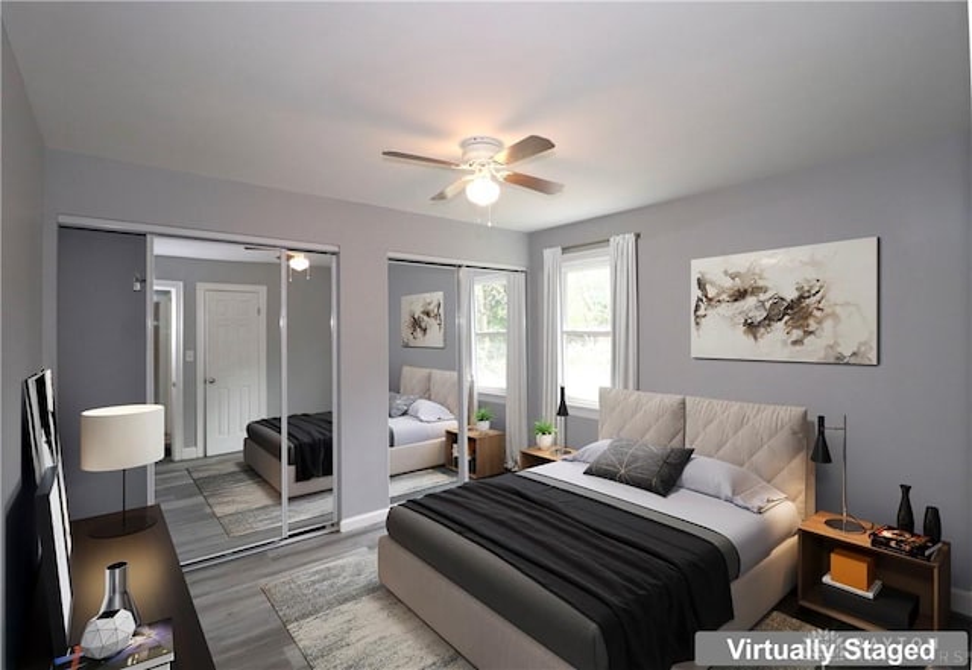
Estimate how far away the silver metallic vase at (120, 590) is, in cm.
152.2
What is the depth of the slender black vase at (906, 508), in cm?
265.8
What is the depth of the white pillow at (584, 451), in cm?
377.1
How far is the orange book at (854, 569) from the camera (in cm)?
264.5
